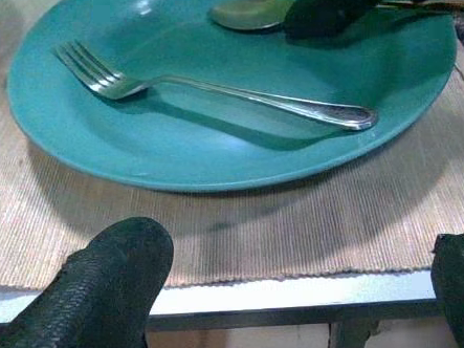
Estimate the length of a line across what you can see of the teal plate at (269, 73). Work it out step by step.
True span ≈ 20.9 cm
Endpoints: (9, 73), (449, 73)
Span in the image = 449 - 9 = 440 px
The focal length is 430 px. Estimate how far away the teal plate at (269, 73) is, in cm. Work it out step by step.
Distance = focal length × true span / span in the image = 430 × 20.9 / 440 = 20.4 cm
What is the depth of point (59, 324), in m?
0.060
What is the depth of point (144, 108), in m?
0.223
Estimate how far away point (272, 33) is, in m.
0.258
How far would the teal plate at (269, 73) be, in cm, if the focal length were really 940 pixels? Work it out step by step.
Distance = focal length × true span / span in the image = 940 × 20.9 / 440 = 44.6 cm
